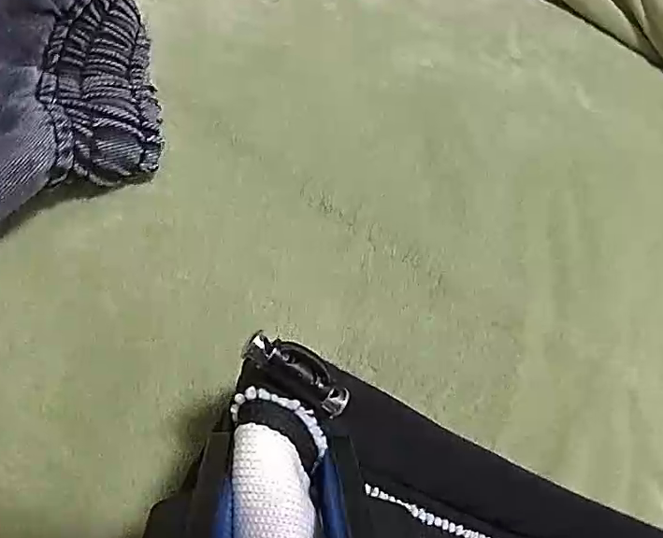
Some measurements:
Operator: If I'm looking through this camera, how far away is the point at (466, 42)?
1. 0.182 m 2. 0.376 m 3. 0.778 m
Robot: 2
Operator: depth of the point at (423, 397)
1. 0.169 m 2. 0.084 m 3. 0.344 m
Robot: 1
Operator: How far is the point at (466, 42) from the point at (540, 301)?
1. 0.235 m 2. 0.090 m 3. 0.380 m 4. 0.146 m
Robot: 1
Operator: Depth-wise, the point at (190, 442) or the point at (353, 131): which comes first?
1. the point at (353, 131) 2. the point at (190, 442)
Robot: 2
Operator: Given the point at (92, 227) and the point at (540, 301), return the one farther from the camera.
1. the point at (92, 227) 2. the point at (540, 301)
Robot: 2
